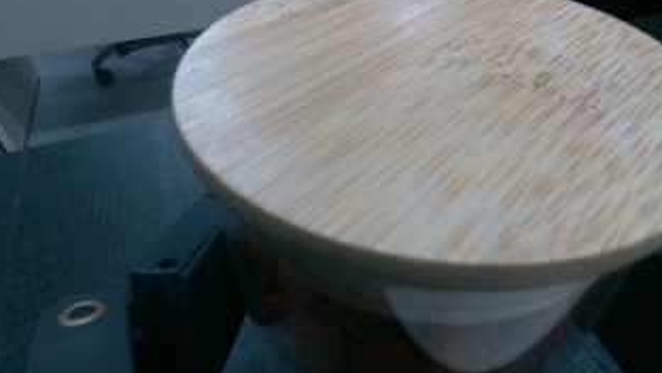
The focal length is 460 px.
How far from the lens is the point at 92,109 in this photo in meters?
1.797

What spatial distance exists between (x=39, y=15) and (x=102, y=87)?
0.516 m

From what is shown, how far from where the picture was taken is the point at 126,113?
1772 millimetres

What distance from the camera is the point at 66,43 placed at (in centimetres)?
146.9

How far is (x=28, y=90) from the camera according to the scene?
1813 millimetres

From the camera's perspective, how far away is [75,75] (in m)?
1.976

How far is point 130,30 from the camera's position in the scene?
1.492 meters

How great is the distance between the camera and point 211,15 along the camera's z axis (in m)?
1.528

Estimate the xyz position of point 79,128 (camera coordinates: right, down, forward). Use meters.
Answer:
(-0.889, -0.209, 1.711)

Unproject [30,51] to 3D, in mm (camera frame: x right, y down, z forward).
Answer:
(-902, -409, 1457)

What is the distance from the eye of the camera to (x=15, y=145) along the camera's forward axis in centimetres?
159.5

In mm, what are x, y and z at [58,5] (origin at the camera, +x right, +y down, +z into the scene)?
(-791, -531, 1397)

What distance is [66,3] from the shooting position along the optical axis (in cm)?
139.6
